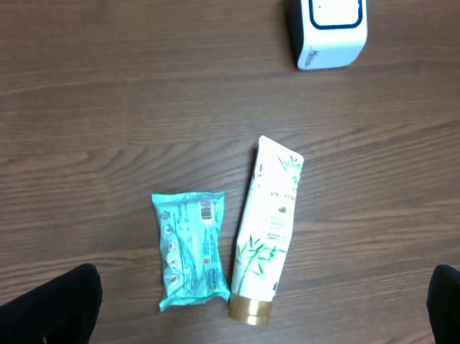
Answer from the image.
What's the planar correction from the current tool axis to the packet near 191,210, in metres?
left 0.081 m / down 0.131 m
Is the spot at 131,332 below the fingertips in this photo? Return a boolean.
true
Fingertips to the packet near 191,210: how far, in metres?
around 0.285 m
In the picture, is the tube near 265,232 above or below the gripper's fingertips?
above
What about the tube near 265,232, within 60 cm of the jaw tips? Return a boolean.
true
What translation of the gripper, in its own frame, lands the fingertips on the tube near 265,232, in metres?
right 0.006 m / down 0.149 m / forward 0.223 m
